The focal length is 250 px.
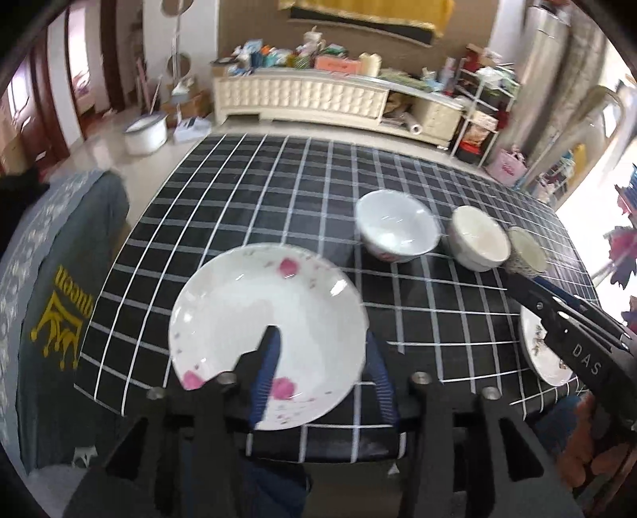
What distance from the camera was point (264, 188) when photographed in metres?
0.385

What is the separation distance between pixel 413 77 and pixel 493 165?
935 millimetres

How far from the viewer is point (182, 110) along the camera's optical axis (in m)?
1.239

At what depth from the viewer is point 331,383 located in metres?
0.205

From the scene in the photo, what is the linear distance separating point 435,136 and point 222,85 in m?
1.562

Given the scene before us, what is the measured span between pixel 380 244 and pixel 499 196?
0.503m

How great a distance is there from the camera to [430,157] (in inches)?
58.04

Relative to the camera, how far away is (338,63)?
110.8 cm

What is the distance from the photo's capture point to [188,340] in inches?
7.87

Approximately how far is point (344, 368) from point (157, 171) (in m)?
1.436

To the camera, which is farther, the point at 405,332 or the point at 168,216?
the point at 168,216

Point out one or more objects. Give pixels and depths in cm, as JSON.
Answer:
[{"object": "checked table", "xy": [302, 199], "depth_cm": 37.9}]

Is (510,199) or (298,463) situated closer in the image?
(298,463)

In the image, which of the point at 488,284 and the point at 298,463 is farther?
the point at 488,284

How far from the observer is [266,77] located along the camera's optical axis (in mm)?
1169

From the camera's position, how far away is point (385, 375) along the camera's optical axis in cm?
8.0

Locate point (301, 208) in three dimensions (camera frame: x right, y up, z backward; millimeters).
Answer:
(-31, 91, -367)

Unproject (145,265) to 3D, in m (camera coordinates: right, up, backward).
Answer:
(-0.245, 0.002, -0.273)
